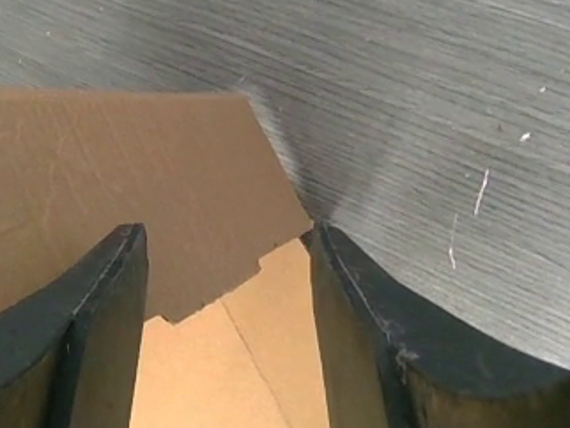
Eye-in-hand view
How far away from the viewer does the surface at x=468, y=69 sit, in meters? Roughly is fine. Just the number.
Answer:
0.26
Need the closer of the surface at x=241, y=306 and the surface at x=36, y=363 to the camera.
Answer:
surface at x=36, y=363
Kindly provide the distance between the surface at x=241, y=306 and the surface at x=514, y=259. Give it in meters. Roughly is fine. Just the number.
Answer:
0.11
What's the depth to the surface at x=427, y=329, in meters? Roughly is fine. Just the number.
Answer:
0.09
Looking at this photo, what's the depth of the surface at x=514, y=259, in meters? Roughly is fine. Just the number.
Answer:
0.26
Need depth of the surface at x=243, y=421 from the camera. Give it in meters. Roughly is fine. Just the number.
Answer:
0.30
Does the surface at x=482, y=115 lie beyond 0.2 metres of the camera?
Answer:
yes
